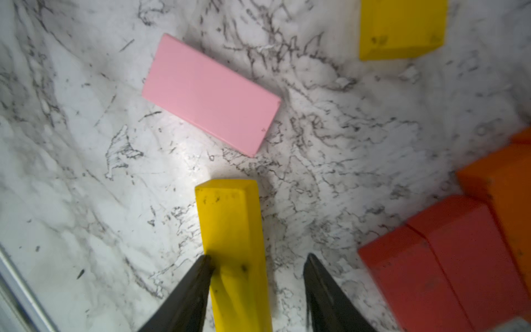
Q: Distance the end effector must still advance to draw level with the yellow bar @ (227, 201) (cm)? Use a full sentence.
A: In the pointing direction, the distance still to close between the jaws and the yellow bar @ (227, 201) is 0.9 centimetres.
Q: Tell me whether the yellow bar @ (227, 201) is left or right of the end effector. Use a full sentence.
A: In this image, the yellow bar @ (227, 201) sits on the gripper's left.
